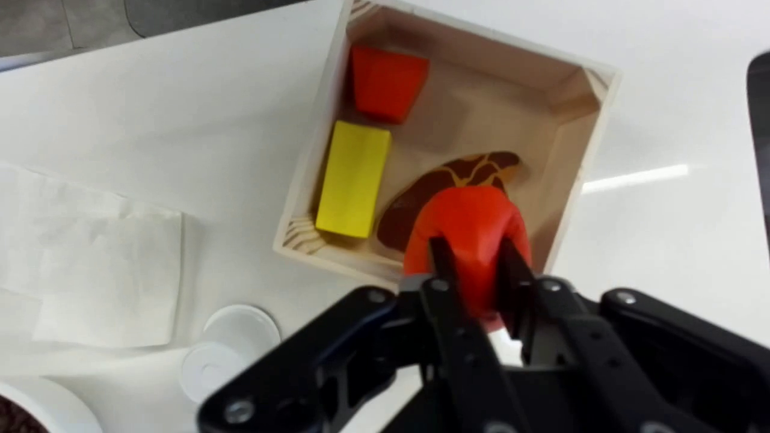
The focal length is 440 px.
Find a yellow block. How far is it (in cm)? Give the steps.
Pixel: (359, 146)
Edges: (342, 233), (363, 126)
Apparent span = √((363 - 342)² + (233 - 126)²) = 109 px
Physical span ≈ 5.8 cm
Depth = focal length × physical span / apparent span = 440 × 5.8 / 109 = 23.4 cm
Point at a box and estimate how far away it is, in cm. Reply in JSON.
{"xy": [514, 97], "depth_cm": 25.8}
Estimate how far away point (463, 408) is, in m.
0.074
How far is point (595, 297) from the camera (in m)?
0.270
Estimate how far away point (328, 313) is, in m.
0.114
